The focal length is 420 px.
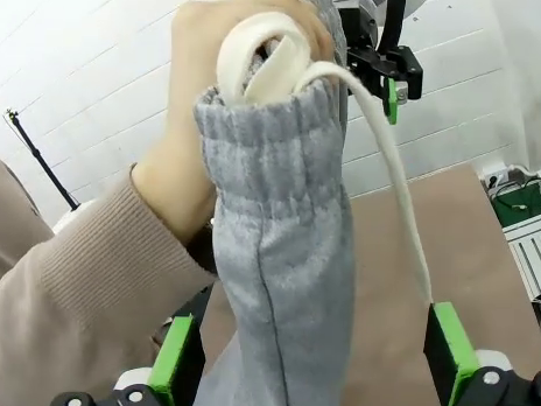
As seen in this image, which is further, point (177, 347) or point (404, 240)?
point (404, 240)

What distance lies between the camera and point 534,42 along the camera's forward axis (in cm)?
145.5

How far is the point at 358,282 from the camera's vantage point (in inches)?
28.32

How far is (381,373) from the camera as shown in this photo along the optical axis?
1.817 ft

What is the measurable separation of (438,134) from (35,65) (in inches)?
79.91

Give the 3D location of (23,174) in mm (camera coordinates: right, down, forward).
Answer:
(-1551, -164, 2341)

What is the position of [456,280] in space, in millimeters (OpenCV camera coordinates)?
(294, 125, 618)

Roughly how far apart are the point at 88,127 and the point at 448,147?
1.81 metres

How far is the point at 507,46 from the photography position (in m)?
1.50

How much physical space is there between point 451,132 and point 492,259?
4.377 ft

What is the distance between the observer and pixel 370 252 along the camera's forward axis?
2.506 feet

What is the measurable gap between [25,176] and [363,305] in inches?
94.70

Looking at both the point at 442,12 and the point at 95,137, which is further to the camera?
the point at 95,137

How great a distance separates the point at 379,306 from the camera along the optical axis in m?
0.66

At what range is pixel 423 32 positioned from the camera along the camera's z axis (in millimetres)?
1554

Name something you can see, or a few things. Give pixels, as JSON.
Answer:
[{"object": "cloth", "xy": [286, 284]}]

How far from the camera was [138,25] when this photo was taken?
171.8 cm

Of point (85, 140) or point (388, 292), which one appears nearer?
point (388, 292)
